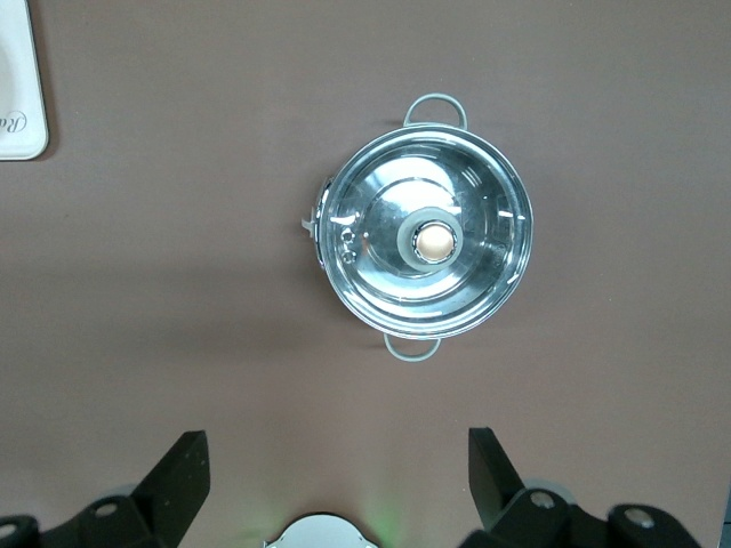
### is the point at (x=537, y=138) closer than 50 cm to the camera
no

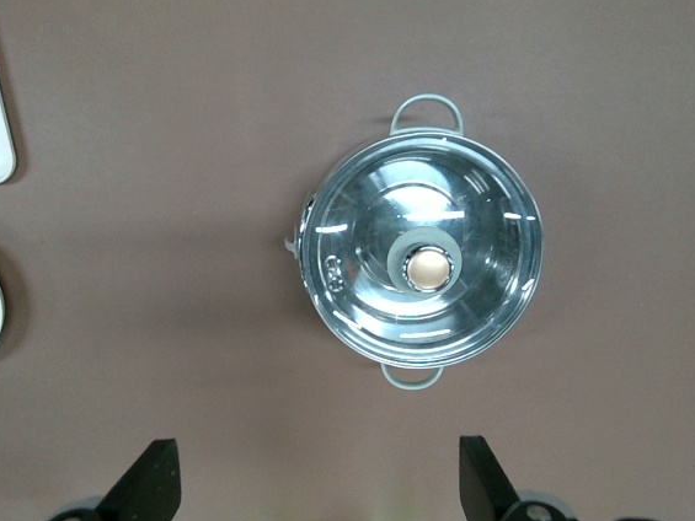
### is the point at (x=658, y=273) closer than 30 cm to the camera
no

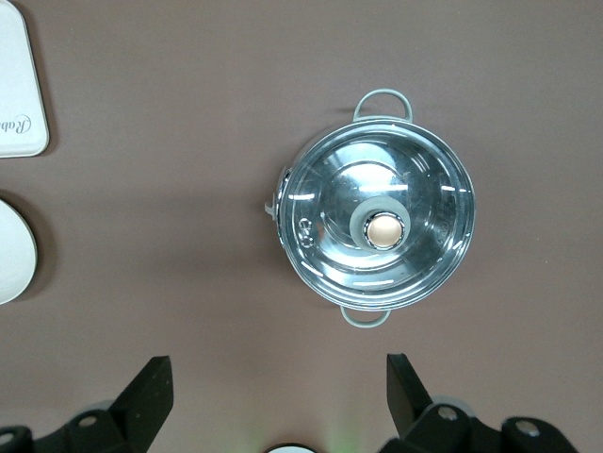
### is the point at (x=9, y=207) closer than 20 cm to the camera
no

